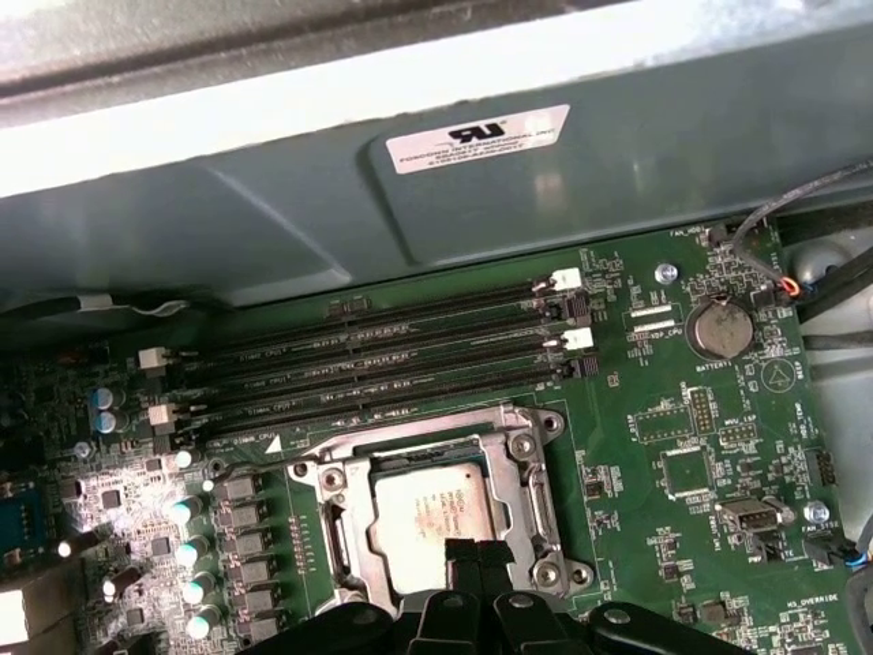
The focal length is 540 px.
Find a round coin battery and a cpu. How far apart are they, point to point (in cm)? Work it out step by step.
Round coin battery: at (719, 328), depth ≈ 19.0 cm
Cpu: at (434, 512), depth ≈ 19.0 cm
Difference across the image ≈ 12.0 cm
Depth difference = 19.0 − 19.0 = 0.0 cm
Straight-line distance = √(difference across the image² + depth difference²) = √(12.0² + 0.0²) = 12.0 cm
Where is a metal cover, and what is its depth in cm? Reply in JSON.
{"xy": [539, 506], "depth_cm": 19.0}
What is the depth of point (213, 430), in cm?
20.2
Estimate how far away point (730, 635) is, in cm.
19.1
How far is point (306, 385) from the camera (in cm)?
20.1
